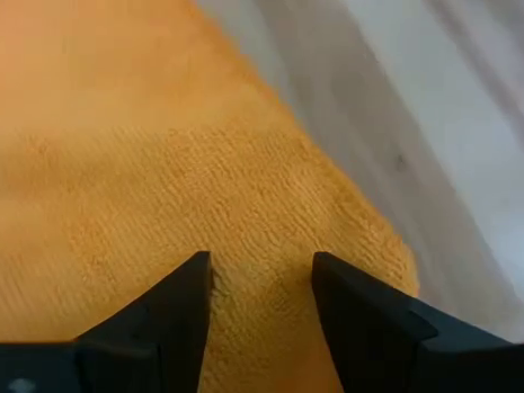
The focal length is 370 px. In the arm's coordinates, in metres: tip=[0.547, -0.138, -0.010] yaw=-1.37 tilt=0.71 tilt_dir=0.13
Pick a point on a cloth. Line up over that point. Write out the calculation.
Cloth: pixel (88, 150)
Spot straight below the gripper: (257, 271)
Gap right in the picture ≈ -0.058 m
Gap up in the picture ≈ 0.045 m
Picture right, in the arm's axes = (cos(yaw), sin(yaw)) = (cos(-1.37), sin(-1.37)) = (0.199, -0.980)
Picture up, in the arm's axes = (-sin(yaw), cos(yaw)) = (0.980, 0.199)
Move = gap right × picture right + gap up × picture up = -0.058 × (0.199, -0.980) + 0.045 × (0.980, 0.199) = (0.033, 0.066) m
Goal = tip + move = (0.547, -0.138) + (0.033, 0.066) = (0.580, -0.072) m
Length of the move = √(0.033² + 0.066²) = 0.074 m
Lined up before the move (within 0.02 m)? 0.074 ≥ 0.02, so no
